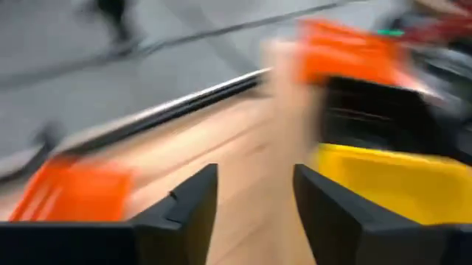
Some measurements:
<question>After a horizontal flip (left swapped with right), which half of the image would the part of the yellow basket located at (418,185) be in, left or right?</question>
<answer>Left</answer>
<question>Scanning sideways across the image, starting from which edge, left or right, would the orange basket located at (76,191) turn up later?</question>
<answer>Right</answer>
